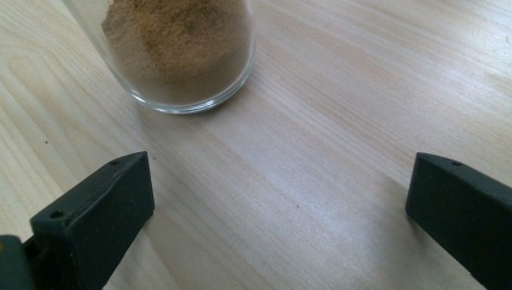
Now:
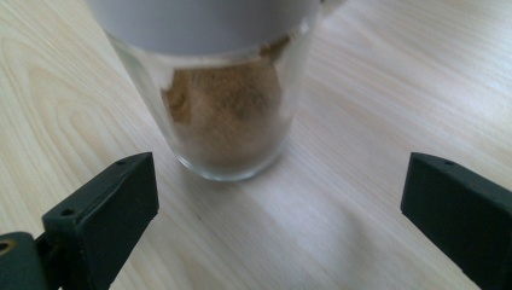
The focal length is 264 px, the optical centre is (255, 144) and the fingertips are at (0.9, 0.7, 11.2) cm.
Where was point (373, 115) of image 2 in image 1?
[351, 47]
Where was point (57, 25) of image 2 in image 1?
out of view
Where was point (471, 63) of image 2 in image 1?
out of view
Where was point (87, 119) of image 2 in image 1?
[28, 64]
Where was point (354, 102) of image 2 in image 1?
[329, 34]
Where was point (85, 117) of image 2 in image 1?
[26, 62]
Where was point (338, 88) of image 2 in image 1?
[312, 22]
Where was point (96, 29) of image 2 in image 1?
out of view
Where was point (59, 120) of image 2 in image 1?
out of view
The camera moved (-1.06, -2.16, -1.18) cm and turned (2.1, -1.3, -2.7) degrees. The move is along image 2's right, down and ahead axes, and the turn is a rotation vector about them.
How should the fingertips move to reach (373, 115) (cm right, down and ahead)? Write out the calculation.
Match in image 1: (351, 47)
Lens distortion: small
With the camera's turn undone = (351, 47) rotated by (-2.1, 1.3, 2.7) degrees = (361, 62)
Shift in y = 62 - 115 = -53 px
Pixels from centre = 62 - 144 = -82 px
Depth = (focal length × move down - pixels from centre × move ahead) / shift = (264 × (-2.16) - (-82) × (-1.18)) / (-53) = (-570.24 - 96.76) / (-53) = -667 / (-53) = 12.6 cm
Right of the camera = (x - centre x) × depth / focal length = (373 - 255) × 12.6 / 264 = 5.6 cm
Down from the camera = (y - centre y) × depth / focal length = (115 - 144) × 12.6 / 264 = -1.4 cm
Offset = (right, down, depth) - fingertips = (5.6, -1.4, 12.6) - (0.9, 0.7, 11.2) = (4.7, -2.1, 1.4) cm
Between the fingers? no
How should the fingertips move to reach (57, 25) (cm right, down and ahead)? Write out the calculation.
Match in image 1: out of view, so can't triangulate
Depth ≈ 15.7 cm
Right of the camera ≈ -11.9 cm
Down from the camera ≈ -7.2 cm
Offset = (right, down, depth) - fingertips = (-11.9, -7.2, 15.7) - (0.9, 0.7, 11.2) = (-12.8, -7.9, 4.5) cm
Between the fingers? no
